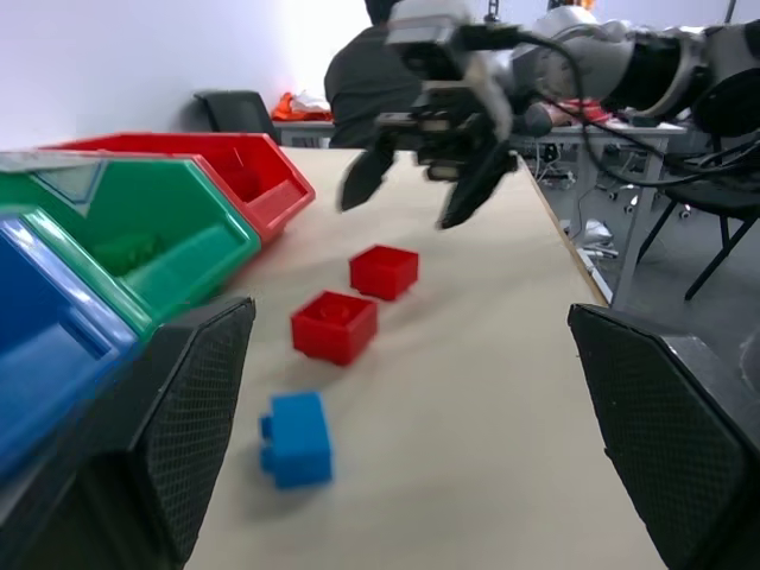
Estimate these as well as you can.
Tell me how wide the small red block at 336,325 is. Give it in millimeters. Reply in plain English. -> The small red block at 336,325 is approximately 42 mm in width.
How far into the scene is the small red block at 336,325, counting from the camera, in millimeters? Reply in plain English. -> Along the camera's viewing axis, the small red block at 336,325 is 227 mm out.
